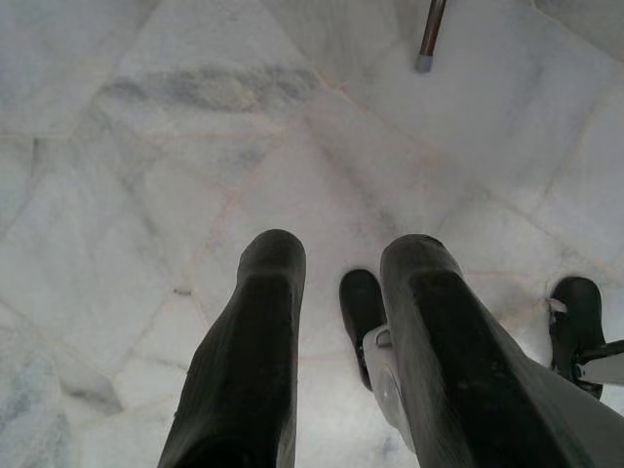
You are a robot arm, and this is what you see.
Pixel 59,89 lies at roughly 67.8 centimetres from the camera.
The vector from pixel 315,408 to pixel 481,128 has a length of 52.1 centimetres.
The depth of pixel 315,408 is 63.0 centimetres.
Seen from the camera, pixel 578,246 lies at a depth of 60.9 centimetres.
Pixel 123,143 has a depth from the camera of 66.5 centimetres.
